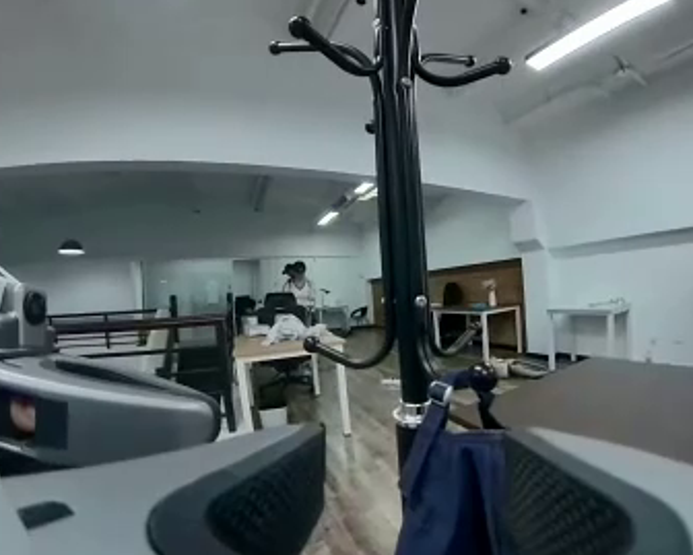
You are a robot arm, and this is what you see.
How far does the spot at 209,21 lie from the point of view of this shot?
215.4 cm
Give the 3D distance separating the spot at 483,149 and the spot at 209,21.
311.4 cm
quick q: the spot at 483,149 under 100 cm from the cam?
No
